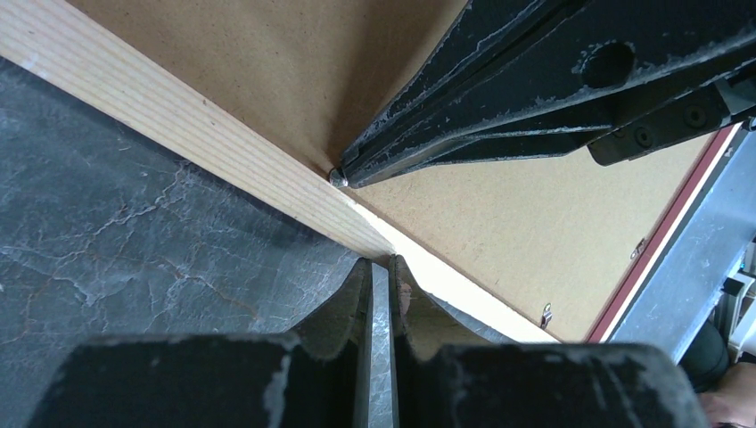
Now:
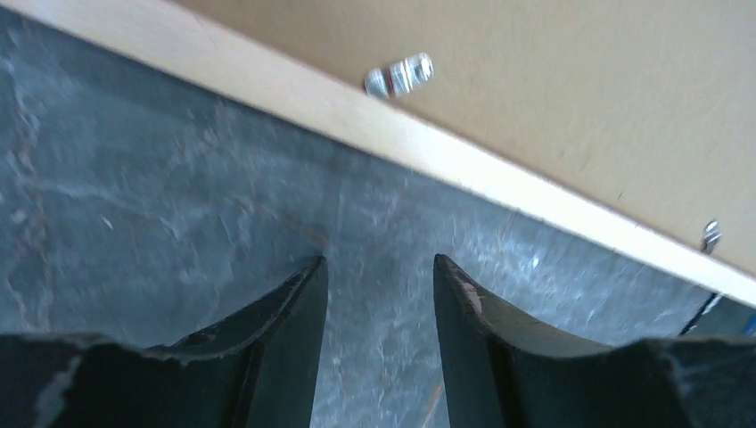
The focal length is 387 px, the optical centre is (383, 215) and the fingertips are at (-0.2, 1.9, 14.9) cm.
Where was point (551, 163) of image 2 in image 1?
[455, 253]
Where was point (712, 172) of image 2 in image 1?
[552, 268]
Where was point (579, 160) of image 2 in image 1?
[474, 253]
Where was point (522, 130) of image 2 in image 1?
[440, 227]
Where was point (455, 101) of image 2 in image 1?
[397, 199]
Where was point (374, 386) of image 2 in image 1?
out of view
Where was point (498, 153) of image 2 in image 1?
[420, 243]
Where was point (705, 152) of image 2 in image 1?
[550, 253]
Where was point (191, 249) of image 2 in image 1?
[102, 317]
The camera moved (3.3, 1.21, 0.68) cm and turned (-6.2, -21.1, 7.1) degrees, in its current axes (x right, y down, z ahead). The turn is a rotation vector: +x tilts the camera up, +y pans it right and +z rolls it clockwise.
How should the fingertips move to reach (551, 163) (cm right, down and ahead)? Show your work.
In image 1: (455, 253)
Lens distortion: small
With the camera's turn undone = (455, 253) rotated by (6.2, 21.1, -7.1) degrees = (623, 193)
Disparity in x = 623 − 551 = 72 px
Pixels from centre = 623 − 383 = 240 px
Depth = (focal length × move right − pixels from centre × move ahead) / disparity = (387 × 3.3 − 240 × 0.68) / 72 = (1277.1 − 163.2) / 72 = 1113.9 / 72 = 15.5 cm
Right of the camera = (x − centre x) × depth / focal length = (551 − 383) × 15.5 / 387 = 6.7 cm
Down from the camera = (y − centre y) × depth / focal length = (163 − 215) × 15.5 / 387 = -2.1 cm
From the fingertips = (right, down, depth) − fingertips = (6.7, -2.1, 15.5) − (-0.2, 1.9, 14.9) = (6.9, -4.0, 0.6) cm
Would closing now pinch that exact spot? no
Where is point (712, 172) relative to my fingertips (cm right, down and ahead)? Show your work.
In image 1: (552, 268)
Lens distortion: small
With the camera's turn undone = (552, 268) rotated by (6.2, 21.1, -7.1) degrees = (768, 197)
Disparity in x = 768 − 712 = 56 px
Pixels from centre = 768 − 383 = 385 px
Depth = (focal length × move right − pixels from centre × move ahead) / disparity = (387 × 3.3 − 385 × 0.68) / 56 = (1277.1 − 261.8) / 56 = 1015.3 / 56 = 18.1 cm
Right of the camera ≈ 15.6 cm
Down from the camera ≈ -2.0 cm
From the fingertips = (right, down, depth) − fingertips = (15.6, -2.0, 18.1) − (-0.2, 1.9, 14.9) = (15.8, -3.9, 3.2) cm
Would closing now pinch that exact spot? no
